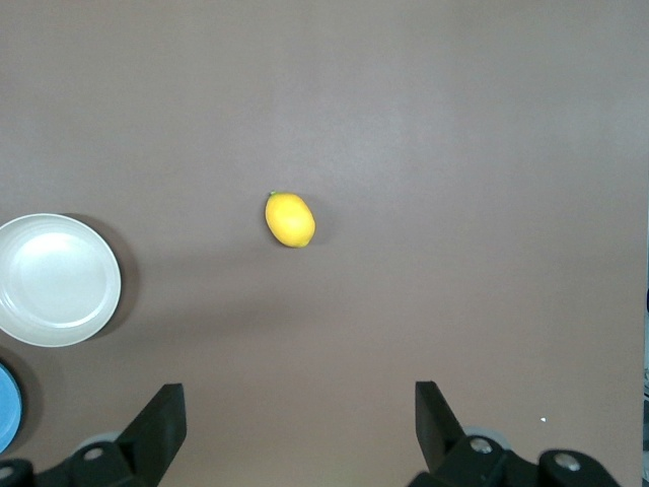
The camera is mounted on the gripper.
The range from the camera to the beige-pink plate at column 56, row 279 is 57.9 cm.
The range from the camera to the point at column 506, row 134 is 62.1 cm.
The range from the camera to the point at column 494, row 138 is 62.0 cm.
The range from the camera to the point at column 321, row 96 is 58.9 cm.
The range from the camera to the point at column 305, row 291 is 62.3 cm.
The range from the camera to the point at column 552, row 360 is 67.7 cm.
